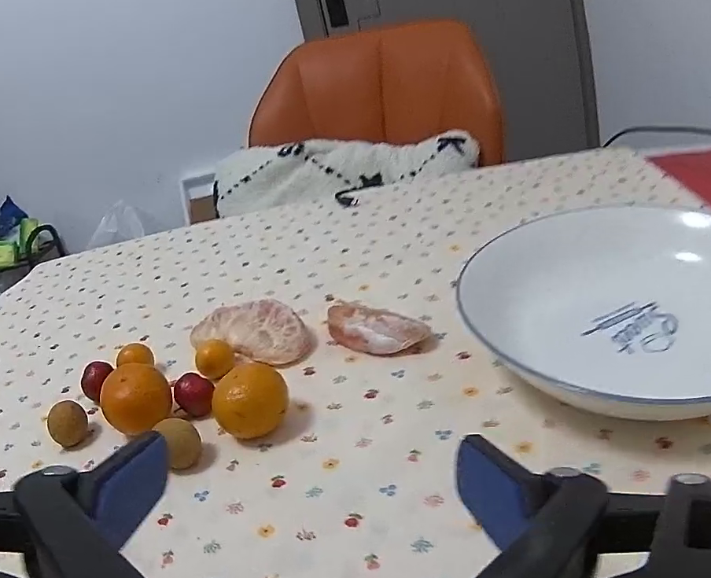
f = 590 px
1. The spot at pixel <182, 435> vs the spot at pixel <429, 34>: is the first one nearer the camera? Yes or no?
Yes.
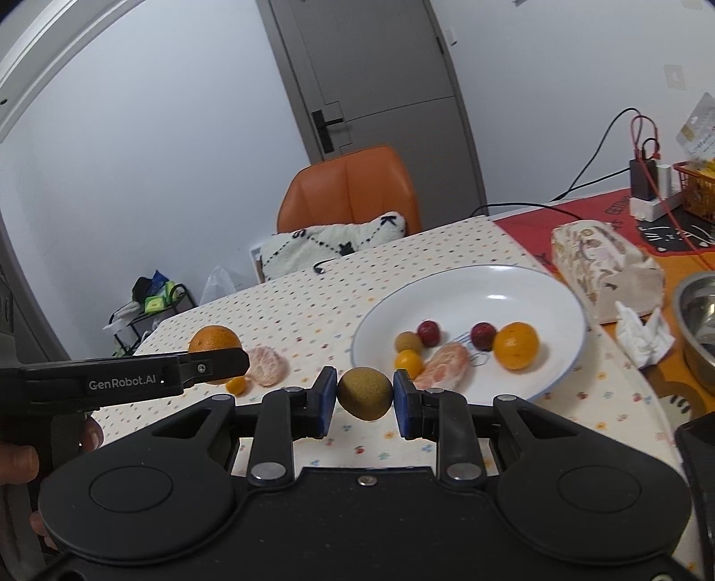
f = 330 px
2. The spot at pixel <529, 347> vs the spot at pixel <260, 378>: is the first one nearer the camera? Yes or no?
Yes.
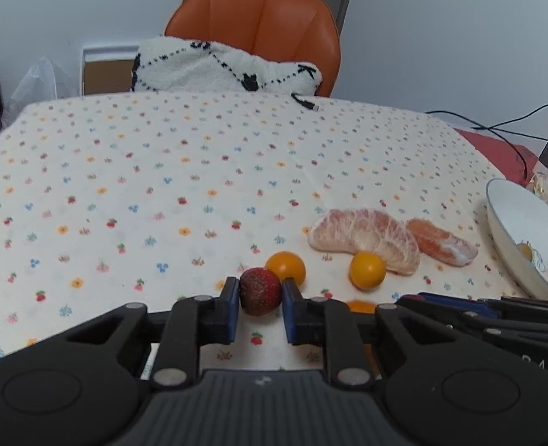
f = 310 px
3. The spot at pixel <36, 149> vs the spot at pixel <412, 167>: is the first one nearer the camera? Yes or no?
Yes.
